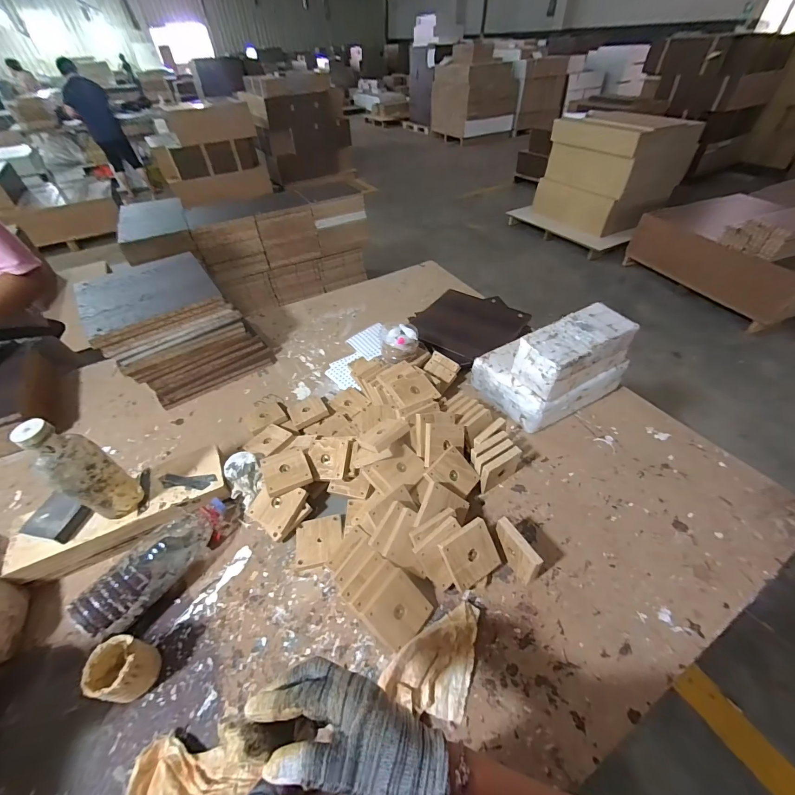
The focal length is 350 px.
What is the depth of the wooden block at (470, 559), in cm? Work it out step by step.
Edges: (461, 527), (483, 579)
Physical size ~ 8.9 cm
Size in pixels = sqrt((483 - 461)**2 + (579 - 527)**2) = 56 px
Distance = focal length * physical size / size in pixels = 350 * 8.9 / 56 = 55.6 cm
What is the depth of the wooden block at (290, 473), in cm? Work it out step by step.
Edges: (262, 480), (308, 463)
Physical size ~ 9.5 cm
Size in pixels = sqrt((308 - 262)**2 + (480 - 463)**2) = 49 px
Distance = focal length * physical size / size in pixels = 350 * 9.5 / 49 = 67.9 cm
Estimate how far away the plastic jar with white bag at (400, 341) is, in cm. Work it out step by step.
Edges: (399, 323), (399, 362)
Physical size ~ 9.7 cm
Size in pixels = 362 - 323 = 39 px
Distance = focal length * physical size / size in pixels = 350 * 9.7 / 39 = 87.1 cm
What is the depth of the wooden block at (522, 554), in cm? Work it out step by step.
Edges: (495, 524), (538, 575)
Physical size ~ 10.7 cm
Size in pixels = sqrt((538 - 495)**2 + (575 - 524)**2) = 67 px
Distance = focal length * physical size / size in pixels = 350 * 10.7 / 67 = 55.9 cm
